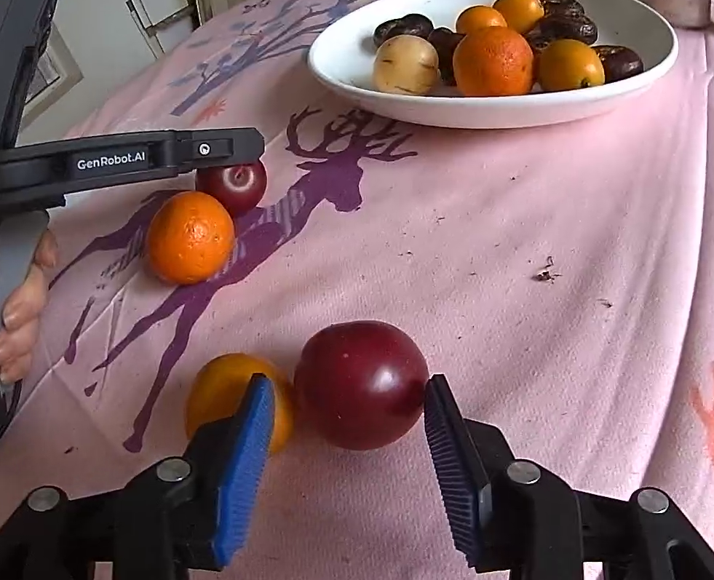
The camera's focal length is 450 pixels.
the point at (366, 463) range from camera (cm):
13.4
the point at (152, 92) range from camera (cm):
44.5
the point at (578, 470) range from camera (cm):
11.2
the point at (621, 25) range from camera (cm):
25.4
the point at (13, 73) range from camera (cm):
11.6
